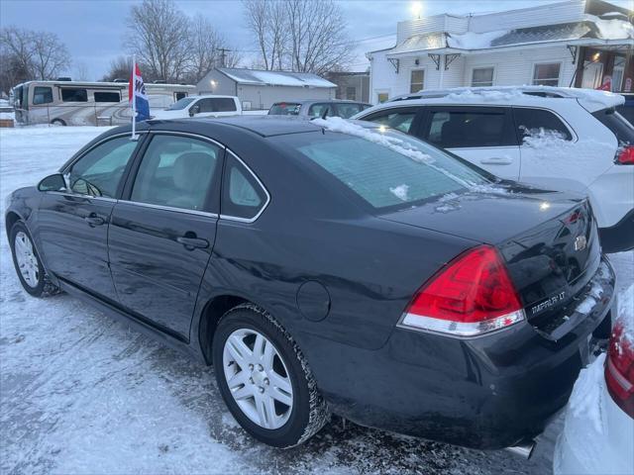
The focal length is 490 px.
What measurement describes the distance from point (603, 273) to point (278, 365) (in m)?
1.68

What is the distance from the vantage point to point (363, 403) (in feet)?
6.67

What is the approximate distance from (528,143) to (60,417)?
431cm

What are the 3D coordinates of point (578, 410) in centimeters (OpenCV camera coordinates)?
(84, 56, 159)

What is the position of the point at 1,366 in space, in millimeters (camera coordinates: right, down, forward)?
(-2049, 839, 3207)

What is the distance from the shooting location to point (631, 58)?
63.3ft

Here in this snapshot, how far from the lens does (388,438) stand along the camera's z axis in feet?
8.26

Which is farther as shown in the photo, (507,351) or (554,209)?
(554,209)

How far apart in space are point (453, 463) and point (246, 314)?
1207 millimetres

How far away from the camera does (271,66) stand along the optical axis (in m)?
55.1

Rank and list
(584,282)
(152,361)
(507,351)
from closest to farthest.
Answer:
(507,351) < (584,282) < (152,361)

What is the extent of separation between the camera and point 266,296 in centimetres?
221

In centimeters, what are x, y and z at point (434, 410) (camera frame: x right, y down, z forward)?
(44, 65, 187)

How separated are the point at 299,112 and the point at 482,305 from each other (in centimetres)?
1133

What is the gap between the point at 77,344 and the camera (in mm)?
3480

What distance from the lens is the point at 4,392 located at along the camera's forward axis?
116 inches

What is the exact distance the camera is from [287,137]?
2686 mm

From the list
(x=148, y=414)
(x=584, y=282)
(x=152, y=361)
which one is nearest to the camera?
(x=584, y=282)

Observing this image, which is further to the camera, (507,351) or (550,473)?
(550,473)

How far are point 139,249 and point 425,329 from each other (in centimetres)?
183

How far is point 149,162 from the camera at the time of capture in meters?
3.12

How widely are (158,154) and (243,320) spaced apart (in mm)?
1336
